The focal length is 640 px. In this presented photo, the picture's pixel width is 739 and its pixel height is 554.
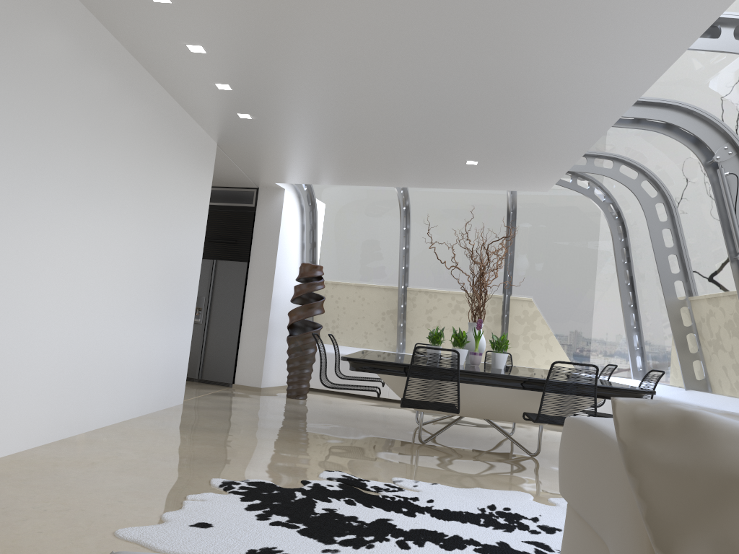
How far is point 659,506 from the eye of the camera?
2.18 feet

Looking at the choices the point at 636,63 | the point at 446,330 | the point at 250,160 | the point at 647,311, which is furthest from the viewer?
the point at 446,330

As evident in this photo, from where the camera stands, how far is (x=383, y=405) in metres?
8.86

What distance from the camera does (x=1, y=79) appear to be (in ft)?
11.4

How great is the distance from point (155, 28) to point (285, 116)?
173 cm

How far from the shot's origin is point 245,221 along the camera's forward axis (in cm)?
933

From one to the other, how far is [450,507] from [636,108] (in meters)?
3.89

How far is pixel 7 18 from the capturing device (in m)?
3.47

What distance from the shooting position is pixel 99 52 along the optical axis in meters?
4.46

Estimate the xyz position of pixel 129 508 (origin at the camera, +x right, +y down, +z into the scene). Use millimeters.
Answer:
(-1163, 1121, 3103)

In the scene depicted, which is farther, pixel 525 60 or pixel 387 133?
pixel 387 133

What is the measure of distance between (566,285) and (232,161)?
487 cm

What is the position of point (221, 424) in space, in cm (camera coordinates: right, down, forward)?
(-135, 135, 584)

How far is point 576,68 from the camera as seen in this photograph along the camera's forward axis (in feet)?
14.3

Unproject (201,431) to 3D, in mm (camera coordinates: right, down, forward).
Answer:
(-1407, 1298, 5368)

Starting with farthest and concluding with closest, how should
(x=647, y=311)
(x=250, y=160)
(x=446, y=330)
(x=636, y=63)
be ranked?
(x=446, y=330), (x=647, y=311), (x=250, y=160), (x=636, y=63)

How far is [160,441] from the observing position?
15.7 ft

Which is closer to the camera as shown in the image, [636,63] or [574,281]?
[636,63]

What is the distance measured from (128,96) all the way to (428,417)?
516 centimetres

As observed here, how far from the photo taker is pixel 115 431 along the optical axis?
499cm

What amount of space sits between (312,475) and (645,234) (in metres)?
5.72

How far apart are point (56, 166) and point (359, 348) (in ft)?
20.9

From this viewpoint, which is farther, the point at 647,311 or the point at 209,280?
the point at 209,280
